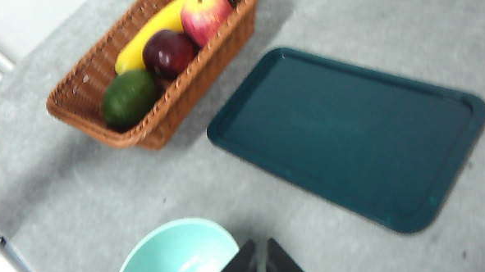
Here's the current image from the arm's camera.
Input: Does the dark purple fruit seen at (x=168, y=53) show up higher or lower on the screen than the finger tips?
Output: higher
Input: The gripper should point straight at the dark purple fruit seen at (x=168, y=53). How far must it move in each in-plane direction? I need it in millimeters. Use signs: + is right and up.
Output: -113, 32
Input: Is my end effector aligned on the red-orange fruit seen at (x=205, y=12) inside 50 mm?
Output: no
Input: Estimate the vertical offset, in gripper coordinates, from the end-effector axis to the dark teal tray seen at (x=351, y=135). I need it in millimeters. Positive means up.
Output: -41
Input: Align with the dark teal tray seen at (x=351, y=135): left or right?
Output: right
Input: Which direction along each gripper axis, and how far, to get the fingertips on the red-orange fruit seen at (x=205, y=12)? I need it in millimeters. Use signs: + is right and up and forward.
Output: -68, 80, 403
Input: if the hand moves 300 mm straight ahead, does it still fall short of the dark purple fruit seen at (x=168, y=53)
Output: yes
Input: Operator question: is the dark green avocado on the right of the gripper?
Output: no
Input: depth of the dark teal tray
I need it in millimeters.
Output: 385
